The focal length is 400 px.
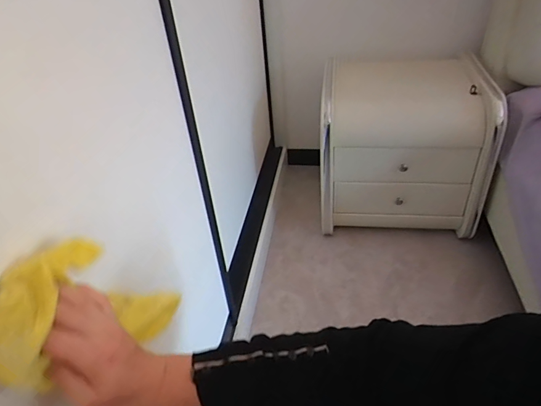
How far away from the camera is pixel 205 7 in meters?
1.070

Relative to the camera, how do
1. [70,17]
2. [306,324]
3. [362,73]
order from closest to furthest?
[70,17] → [306,324] → [362,73]

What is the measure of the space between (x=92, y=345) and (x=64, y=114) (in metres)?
0.449

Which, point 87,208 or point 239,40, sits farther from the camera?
point 239,40

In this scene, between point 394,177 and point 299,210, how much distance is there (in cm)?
46.7

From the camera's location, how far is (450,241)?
1335 mm

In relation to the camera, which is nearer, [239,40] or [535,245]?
[535,245]

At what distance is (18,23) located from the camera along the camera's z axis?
0.560 meters

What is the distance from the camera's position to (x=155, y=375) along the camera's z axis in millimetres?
356

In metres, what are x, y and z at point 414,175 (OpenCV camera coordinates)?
(0.432, -0.081, 1.210)

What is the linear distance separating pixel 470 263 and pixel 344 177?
473mm

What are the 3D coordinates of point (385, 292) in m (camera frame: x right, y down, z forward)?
(0.345, 0.270, 1.210)

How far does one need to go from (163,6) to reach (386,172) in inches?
33.91

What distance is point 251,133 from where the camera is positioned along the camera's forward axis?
131.0 centimetres

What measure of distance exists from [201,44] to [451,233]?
3.279 feet

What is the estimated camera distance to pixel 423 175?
3.949ft

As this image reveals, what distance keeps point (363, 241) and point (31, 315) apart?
1.171 meters

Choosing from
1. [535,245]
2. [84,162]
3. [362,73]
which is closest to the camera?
[84,162]

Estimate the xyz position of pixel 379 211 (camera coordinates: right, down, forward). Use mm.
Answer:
(360, 28, 1325)

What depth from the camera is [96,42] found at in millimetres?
578

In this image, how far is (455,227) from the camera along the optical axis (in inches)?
52.78

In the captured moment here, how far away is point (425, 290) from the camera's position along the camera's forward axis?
1.207 meters

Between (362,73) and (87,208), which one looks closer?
(87,208)
